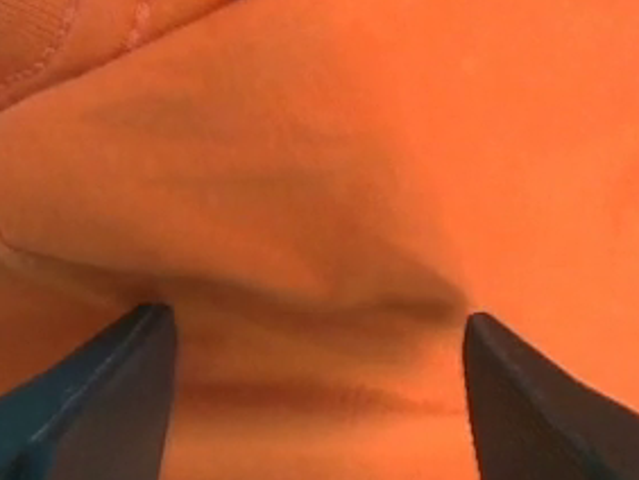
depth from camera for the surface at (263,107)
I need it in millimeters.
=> Looks like 123 mm.
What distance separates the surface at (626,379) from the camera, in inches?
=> Roughly 6.9 in.
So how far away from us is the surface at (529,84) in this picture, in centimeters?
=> About 14.0 cm.
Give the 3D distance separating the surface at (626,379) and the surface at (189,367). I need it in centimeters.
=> Looks like 8.6 cm.
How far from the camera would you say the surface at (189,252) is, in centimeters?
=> The camera is 12.9 cm from the surface at (189,252).
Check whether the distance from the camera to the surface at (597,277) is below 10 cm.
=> No
